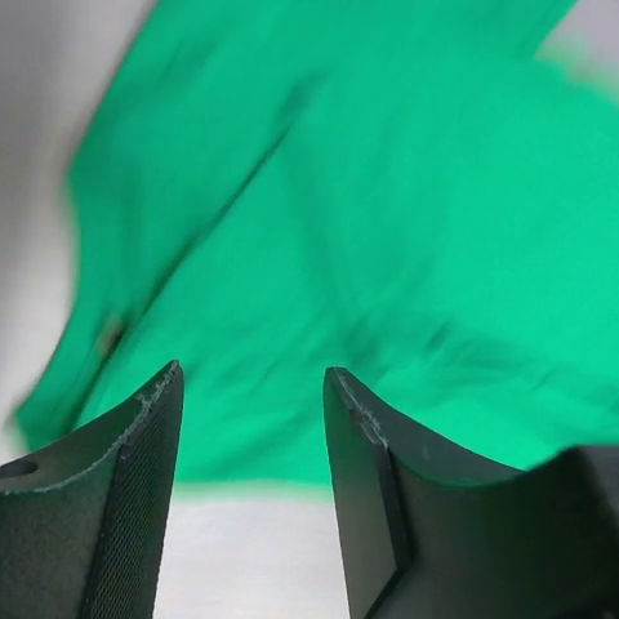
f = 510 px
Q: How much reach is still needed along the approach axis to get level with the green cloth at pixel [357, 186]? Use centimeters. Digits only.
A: 15.1
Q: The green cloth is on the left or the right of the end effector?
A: right
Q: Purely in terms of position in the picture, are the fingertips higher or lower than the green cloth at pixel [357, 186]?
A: lower
